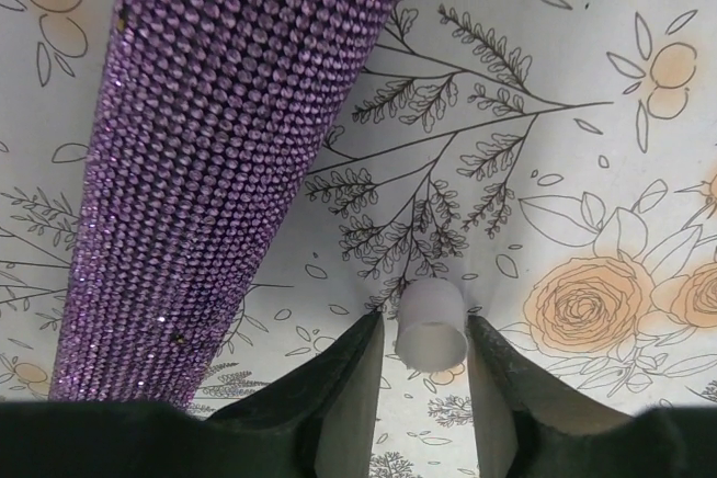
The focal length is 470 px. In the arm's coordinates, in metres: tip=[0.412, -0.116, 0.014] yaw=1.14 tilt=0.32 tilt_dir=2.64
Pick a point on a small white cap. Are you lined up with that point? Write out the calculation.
Small white cap: pixel (431, 348)
Spot straight below the gripper: (421, 325)
Error right in the image ~ 0.003 m
Error up in the image ~ 0.003 m
Image right, in the arm's axes = (cos(yaw), sin(yaw)) = (cos(1.14), sin(1.14)) = (0.418, 0.909)
Image up, in the arm's axes = (-sin(yaw), cos(yaw)) = (-0.909, 0.418)
Move = error right * image right + error up * image up = 0.003 * (0.418, 0.909) + 0.003 * (-0.909, 0.418) = (-0.001, 0.004) m
New position = tip + move = (0.412, -0.116) + (-0.001, 0.004) = (0.411, -0.112) m
Length of the move = sqrt((-0.001)**2 + 0.004**2) = 0.004 m
Lined up (within 0.02 m)? 0.004 < 0.02, so yes
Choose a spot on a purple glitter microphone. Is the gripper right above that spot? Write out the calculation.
Purple glitter microphone: pixel (230, 71)
Spot straight below the gripper: (421, 325)
Error right in the image ~ -0.030 m
Error up in the image ~ 0.081 m
Image right, in the arm's axes = (cos(yaw), sin(yaw)) = (cos(1.14), sin(1.14)) = (0.418, 0.909)
Image up, in the arm's axes = (-sin(yaw), cos(yaw)) = (-0.909, 0.418)
Move = error right * image right + error up * image up = -0.030 * (0.418, 0.909) + 0.081 * (-0.909, 0.418) = (-0.086, 0.007) m
New position = tip + move = (0.412, -0.116) + (-0.086, 0.007) = (0.326, -0.109) m
Length of the move = sqrt((-0.086)**2 + 0.007**2) = 0.086 m
Lined up (within 0.02 m)? 0.086 >= 0.02, so no
